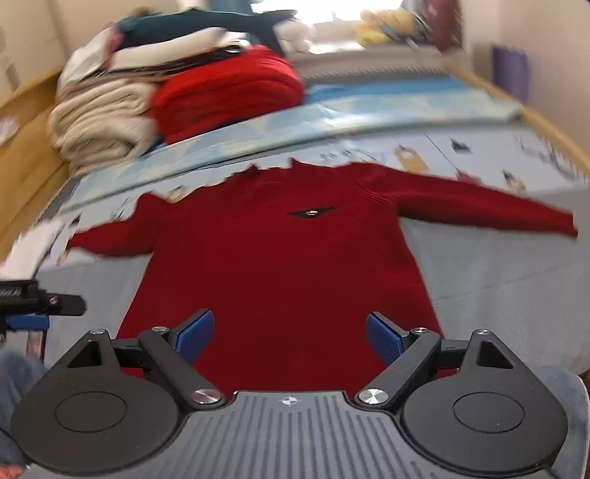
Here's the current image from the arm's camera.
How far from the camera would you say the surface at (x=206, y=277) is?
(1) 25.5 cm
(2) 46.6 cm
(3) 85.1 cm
(2) 46.6 cm
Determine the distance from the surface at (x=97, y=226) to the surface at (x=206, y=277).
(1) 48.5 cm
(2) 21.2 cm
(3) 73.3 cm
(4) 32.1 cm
(1) 48.5 cm
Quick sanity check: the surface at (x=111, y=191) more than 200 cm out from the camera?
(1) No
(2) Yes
(1) No
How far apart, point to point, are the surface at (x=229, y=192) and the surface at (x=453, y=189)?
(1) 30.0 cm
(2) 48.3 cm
(2) 48.3 cm
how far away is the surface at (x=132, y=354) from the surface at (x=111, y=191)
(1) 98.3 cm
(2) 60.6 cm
(1) 98.3 cm
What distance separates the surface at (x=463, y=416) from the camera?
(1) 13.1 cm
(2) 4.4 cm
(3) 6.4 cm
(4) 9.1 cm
(2) 4.4 cm
